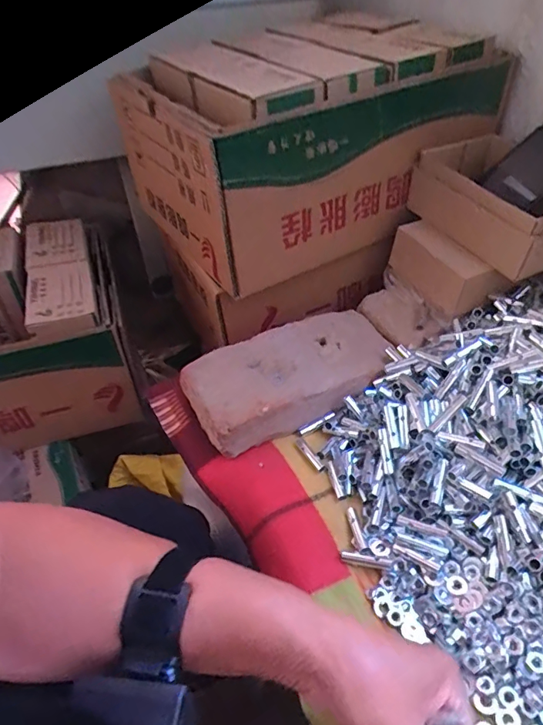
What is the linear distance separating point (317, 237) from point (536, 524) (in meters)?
0.37

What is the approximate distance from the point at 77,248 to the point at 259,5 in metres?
0.42

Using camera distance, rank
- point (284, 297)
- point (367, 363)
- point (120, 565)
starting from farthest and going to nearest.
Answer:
point (284, 297)
point (367, 363)
point (120, 565)

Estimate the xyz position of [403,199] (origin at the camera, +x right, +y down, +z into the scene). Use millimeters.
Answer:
(163, -198, 588)

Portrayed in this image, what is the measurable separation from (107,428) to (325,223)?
0.42 meters

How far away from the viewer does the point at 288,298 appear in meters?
0.61

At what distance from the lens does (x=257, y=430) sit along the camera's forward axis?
473 millimetres

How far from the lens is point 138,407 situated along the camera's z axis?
2.236 feet

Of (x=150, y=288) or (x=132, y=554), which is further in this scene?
(x=150, y=288)

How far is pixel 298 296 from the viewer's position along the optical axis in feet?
2.02

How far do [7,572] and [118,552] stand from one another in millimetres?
63

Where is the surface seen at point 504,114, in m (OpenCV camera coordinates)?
(0.293, -0.308, 0.602)

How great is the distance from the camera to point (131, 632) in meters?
0.27

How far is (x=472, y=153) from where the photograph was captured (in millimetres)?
593

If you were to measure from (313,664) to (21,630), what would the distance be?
0.583 feet

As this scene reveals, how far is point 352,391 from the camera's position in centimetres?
50.4

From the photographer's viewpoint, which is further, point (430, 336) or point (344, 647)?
point (430, 336)

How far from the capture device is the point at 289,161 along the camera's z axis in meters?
0.47

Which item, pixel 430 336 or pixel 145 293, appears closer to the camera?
pixel 430 336

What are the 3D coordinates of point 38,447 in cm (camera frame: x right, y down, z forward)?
(-33.0, 12.2, 67.6)

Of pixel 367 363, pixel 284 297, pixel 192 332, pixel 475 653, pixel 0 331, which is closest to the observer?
pixel 475 653

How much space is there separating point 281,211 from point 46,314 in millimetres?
301

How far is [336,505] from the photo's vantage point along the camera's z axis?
435 mm
